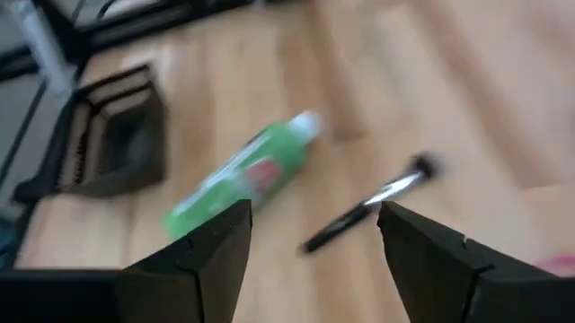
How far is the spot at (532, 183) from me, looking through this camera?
In camera coordinates, the spot at (532, 183) has a depth of 0.230 m.
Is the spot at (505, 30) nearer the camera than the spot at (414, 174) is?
No.
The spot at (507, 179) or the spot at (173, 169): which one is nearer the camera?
Of the spot at (507, 179) and the spot at (173, 169), the camera is closer to the spot at (507, 179).
